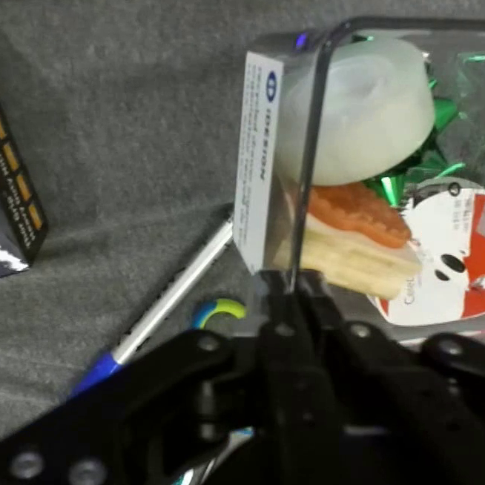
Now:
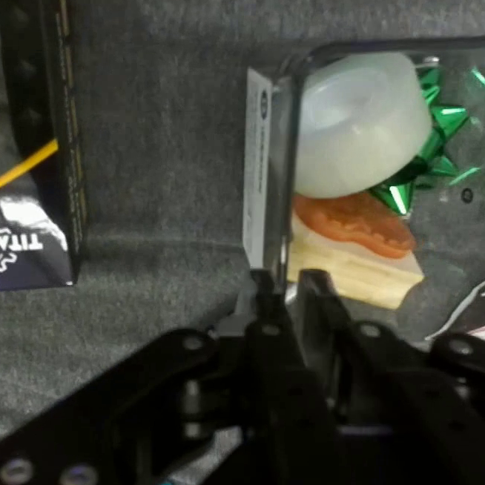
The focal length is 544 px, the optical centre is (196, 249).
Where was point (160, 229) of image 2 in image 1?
[100, 221]
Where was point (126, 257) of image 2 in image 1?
[83, 248]
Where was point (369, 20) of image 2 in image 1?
[205, 35]
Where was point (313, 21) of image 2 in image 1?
[164, 47]
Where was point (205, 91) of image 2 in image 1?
[103, 116]
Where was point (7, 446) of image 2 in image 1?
on the gripper
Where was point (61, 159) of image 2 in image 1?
out of view
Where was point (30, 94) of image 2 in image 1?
out of view
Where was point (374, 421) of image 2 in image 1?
on the gripper
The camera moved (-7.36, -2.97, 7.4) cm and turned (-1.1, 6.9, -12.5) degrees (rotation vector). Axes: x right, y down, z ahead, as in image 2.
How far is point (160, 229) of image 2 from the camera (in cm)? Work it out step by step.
Match in image 1: (100, 221)
Lens distortion: small
Corrected for the turn = (100, 221) rotated by (1.1, -6.9, 12.5) degrees = (41, 182)
Parallax in x = 41 - 160 = -119 px
Pixels from centre = 41 - 196 = -155 px
Depth = (focal length · move right - pixels from centre · move ahead) / parallax = (544 · (-7.36) - (-155) · 7.4) / (-119) = (-4003.84 - (-1147)) / (-119) = -2856.84 / (-119) = 24.0 cm
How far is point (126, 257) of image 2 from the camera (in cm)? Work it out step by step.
Match in image 1: (83, 248)
Lens distortion: small
Corrected for the turn = (83, 248) rotated by (1.1, -6.9, 12.5) degrees = (17, 205)
Parallax in x = 17 - 126 = -109 px
Pixels from centre = 17 - 196 = -179 px
Depth = (focal length · move right - pixels from centre · move ahead) / parallax = (544 · (-7.36) - (-179) · 7.4) / (-109) = (-4003.84 - (-1324.6)) / (-109) = -2679.24 / (-109) = 24.6 cm
